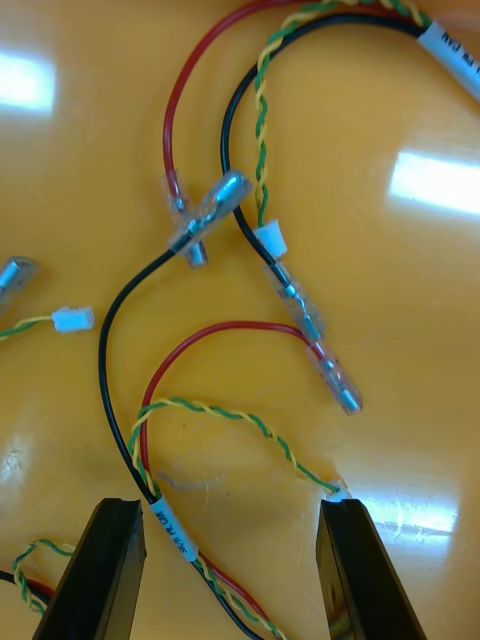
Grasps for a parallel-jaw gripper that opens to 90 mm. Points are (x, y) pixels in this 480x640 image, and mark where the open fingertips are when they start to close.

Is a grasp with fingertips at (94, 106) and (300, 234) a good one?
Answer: Yes

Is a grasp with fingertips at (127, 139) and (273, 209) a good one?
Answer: Yes

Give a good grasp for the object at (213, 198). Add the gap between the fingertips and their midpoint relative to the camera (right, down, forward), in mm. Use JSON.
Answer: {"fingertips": [[58, 137], [300, 270]], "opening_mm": 62, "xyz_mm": [-11, -26, 91]}

